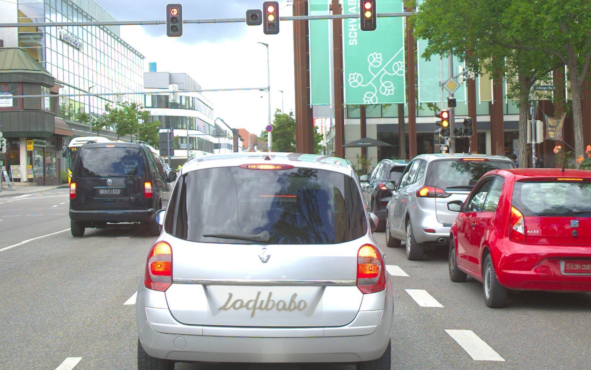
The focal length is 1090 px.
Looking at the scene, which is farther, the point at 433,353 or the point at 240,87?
the point at 240,87

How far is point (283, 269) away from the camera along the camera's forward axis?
271 inches

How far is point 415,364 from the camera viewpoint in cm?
836

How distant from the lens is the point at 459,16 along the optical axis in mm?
25770

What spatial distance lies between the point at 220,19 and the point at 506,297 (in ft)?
81.3

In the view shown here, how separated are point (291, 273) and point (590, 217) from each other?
17.0 feet

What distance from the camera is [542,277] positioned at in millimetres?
10978

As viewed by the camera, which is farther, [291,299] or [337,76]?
[337,76]

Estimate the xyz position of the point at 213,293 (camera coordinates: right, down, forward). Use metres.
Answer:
(-0.50, 0.66, 6.68)

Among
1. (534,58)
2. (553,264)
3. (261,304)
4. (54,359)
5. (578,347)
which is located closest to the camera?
(261,304)

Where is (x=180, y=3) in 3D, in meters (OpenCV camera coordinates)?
(-3.63, -5.68, 34.49)

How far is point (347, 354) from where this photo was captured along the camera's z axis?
6646 mm

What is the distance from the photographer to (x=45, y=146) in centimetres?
7368

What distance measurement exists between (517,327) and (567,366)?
1972mm

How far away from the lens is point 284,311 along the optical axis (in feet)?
22.1

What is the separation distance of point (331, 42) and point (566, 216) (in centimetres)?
5445

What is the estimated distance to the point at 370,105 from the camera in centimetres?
7038

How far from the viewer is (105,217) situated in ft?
68.1

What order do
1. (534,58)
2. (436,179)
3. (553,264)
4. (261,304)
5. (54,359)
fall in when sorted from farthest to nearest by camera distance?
(534,58) → (436,179) → (553,264) → (54,359) → (261,304)

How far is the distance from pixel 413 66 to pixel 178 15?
32116mm

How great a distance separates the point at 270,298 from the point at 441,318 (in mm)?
4335

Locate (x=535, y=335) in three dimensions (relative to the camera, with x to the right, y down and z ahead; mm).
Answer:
(2163, 1343, 9876)
